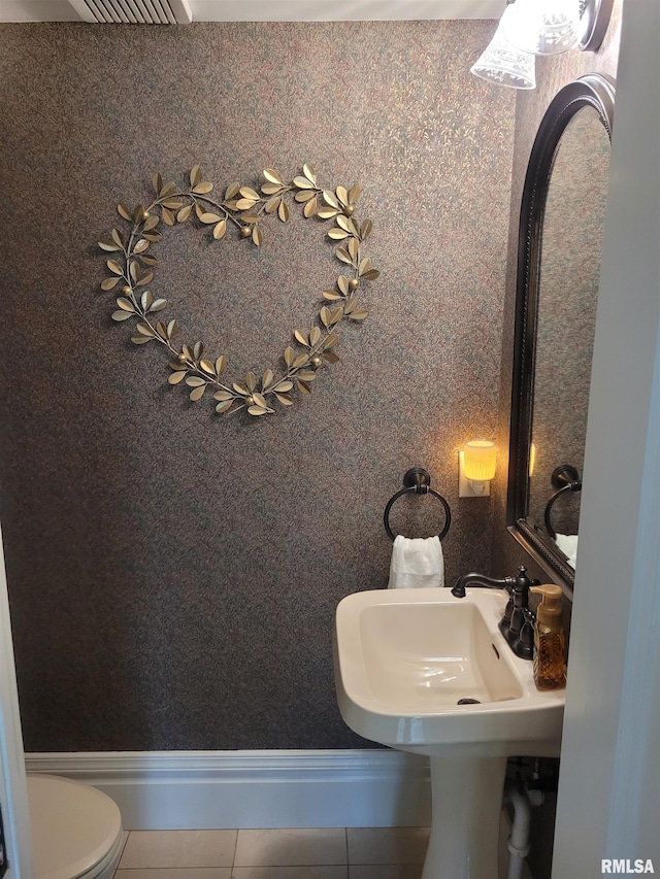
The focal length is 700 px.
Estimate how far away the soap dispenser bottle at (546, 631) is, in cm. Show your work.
Opposite edges: (546, 584), (551, 690)
Actual span ≈ 20.1 cm
Span in the image = sqrt((551 - 546)^2 + (690 - 584)^2) = 106 px
Distance from the camera = focal length * actual span / span in the image = 700 * 20.1 / 106 = 132.7 cm
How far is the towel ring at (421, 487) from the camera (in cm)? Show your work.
Opposite edges: (411, 468), (442, 541)
Actual span ≈ 22.3 cm
Span in the image = sqrt((442 - 411)^2 + (541 - 468)^2) = 79 px
Distance from the camera = focal length * actual span / span in the image = 700 * 22.3 / 79 = 197.6 cm
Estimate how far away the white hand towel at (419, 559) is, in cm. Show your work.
Opposite edges: (390, 563), (444, 562)
Actual span ≈ 14.8 cm
Span in the image = sqrt((444 - 390)^2 + (563 - 562)^2) = 54 px
Distance from the camera = focal length * actual span / span in the image = 700 * 14.8 / 54 = 191.9 cm
